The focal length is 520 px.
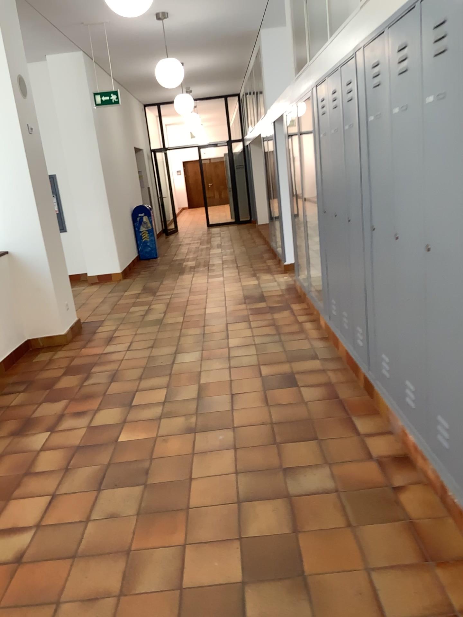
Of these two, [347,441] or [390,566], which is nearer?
[390,566]

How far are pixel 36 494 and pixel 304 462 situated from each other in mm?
1465

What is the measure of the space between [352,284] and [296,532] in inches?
74.0

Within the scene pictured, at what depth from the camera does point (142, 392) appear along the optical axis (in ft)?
13.0

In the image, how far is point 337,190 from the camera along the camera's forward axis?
378cm

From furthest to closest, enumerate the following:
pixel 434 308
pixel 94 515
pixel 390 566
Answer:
1. pixel 94 515
2. pixel 434 308
3. pixel 390 566

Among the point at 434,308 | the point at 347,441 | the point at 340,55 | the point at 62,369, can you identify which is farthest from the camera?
the point at 62,369

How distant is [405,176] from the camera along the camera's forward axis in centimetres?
244

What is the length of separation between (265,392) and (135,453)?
41.9 inches

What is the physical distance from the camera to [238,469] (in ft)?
9.18

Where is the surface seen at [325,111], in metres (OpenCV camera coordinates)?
(0.72, -1.45, 3.92)

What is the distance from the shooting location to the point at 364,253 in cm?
326

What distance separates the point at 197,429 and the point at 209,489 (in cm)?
67

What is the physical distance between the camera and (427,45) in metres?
2.03

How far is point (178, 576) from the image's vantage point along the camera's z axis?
211 centimetres

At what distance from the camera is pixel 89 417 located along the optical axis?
364cm

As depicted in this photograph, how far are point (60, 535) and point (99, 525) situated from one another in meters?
0.18

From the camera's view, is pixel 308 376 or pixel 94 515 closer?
pixel 94 515

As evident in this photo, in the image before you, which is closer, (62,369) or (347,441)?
(347,441)

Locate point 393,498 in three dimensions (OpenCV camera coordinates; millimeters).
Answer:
(767, 931, 2430)

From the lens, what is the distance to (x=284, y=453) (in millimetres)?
2914

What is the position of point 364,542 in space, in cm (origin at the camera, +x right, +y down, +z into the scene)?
(57, 102, 218)

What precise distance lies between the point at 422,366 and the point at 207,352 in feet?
8.03
